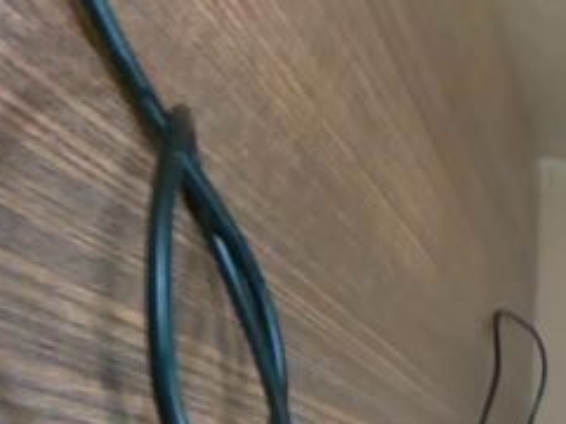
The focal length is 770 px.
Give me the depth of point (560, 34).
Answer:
roughly 455 millimeters
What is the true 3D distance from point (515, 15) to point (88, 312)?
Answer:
roughly 383 millimeters
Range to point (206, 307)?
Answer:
roughly 157 millimeters
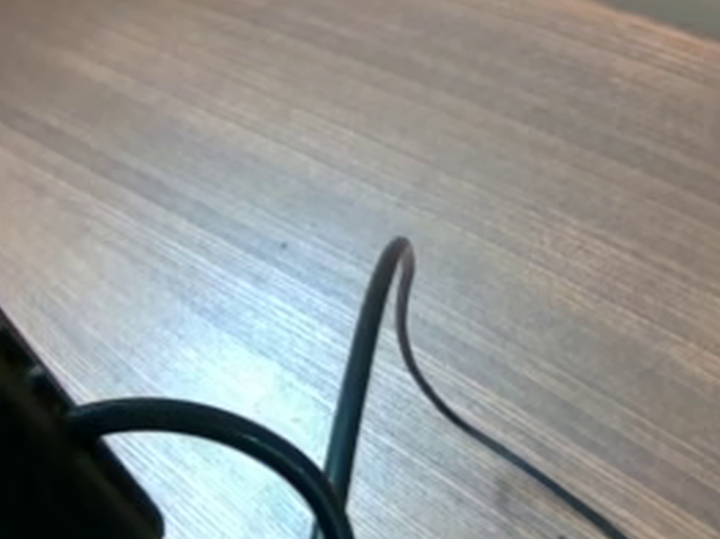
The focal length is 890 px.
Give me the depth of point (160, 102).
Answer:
roughly 551 millimeters
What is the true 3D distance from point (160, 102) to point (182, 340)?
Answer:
roughly 183 millimeters
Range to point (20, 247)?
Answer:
roughly 500 millimeters
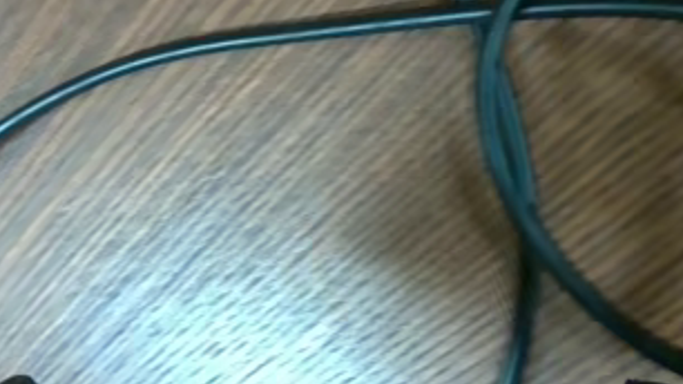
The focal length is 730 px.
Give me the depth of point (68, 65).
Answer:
roughly 150 millimeters
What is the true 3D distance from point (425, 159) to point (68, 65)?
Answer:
roughly 80 millimeters
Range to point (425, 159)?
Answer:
roughly 120 millimeters
